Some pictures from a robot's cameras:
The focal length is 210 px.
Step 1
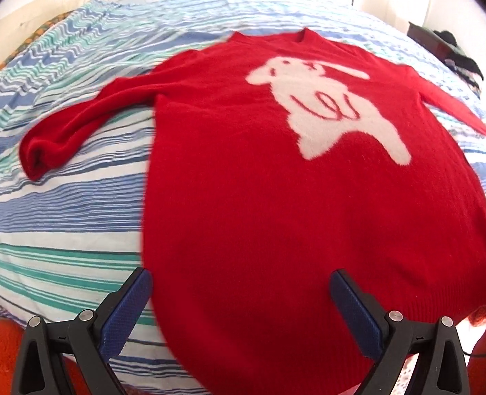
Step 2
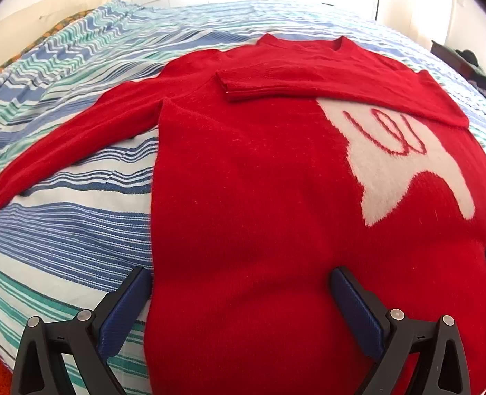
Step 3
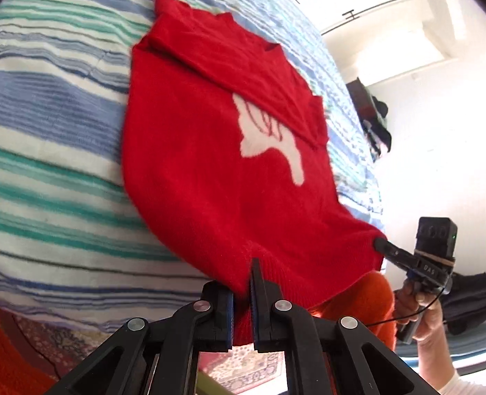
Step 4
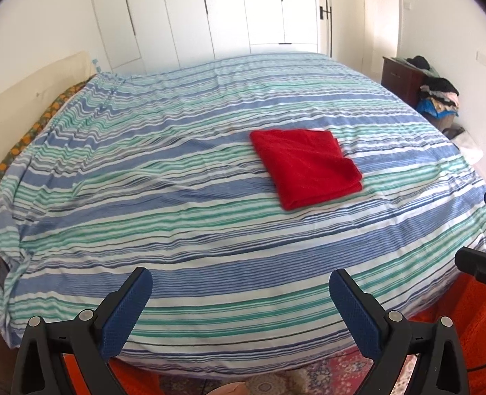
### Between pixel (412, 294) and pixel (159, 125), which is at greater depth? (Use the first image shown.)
pixel (159, 125)

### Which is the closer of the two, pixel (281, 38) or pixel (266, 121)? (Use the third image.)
pixel (266, 121)

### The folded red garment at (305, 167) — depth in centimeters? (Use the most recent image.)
42.1 centimeters

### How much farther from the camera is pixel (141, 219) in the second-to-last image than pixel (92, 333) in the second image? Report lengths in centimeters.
9.3 centimeters

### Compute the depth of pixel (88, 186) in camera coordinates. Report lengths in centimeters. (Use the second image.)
12.1 centimeters

